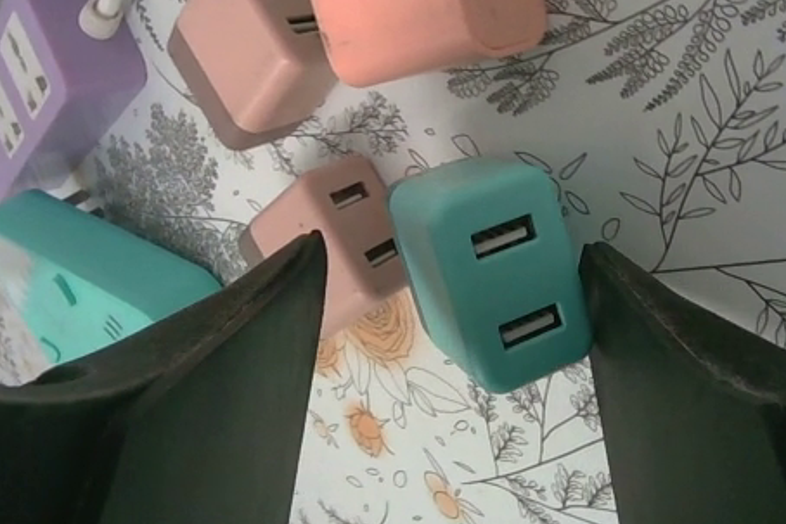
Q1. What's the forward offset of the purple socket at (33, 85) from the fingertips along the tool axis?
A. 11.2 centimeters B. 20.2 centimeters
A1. A. 11.2 centimeters

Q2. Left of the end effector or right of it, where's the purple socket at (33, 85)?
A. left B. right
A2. A. left

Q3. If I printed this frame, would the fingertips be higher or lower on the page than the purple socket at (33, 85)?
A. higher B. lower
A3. B. lower

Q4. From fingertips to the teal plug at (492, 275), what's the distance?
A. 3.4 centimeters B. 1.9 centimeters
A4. B. 1.9 centimeters

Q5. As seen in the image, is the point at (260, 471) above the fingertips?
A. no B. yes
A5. A. no

